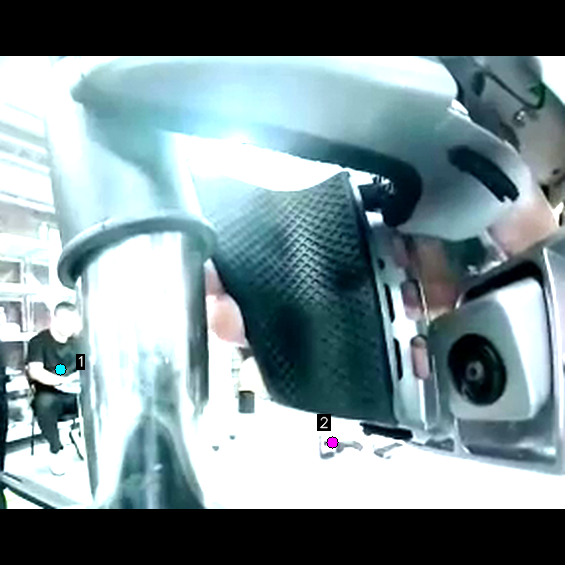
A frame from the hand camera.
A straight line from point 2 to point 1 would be 1.8 metres long.
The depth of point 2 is 1.4 metres.
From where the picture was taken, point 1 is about 1.7 metres away.
